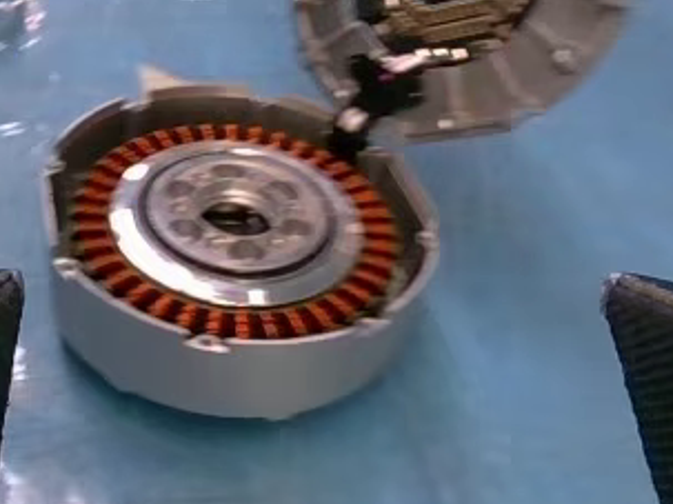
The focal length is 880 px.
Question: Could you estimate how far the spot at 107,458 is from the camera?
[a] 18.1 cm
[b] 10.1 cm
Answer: [a] 18.1 cm

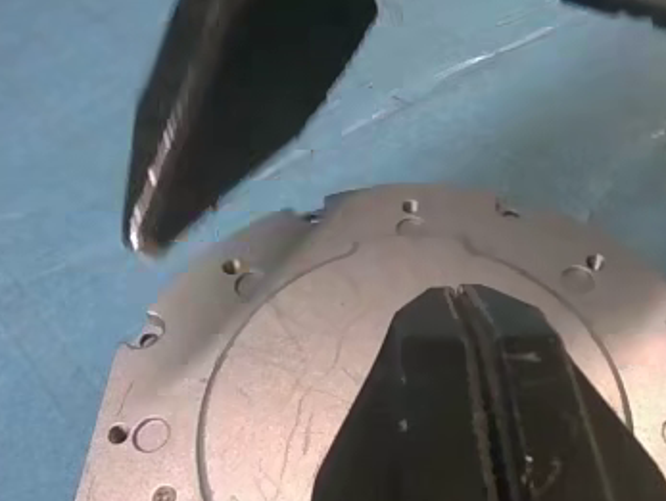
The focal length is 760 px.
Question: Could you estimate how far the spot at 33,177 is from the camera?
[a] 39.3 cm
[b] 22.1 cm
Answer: [b] 22.1 cm

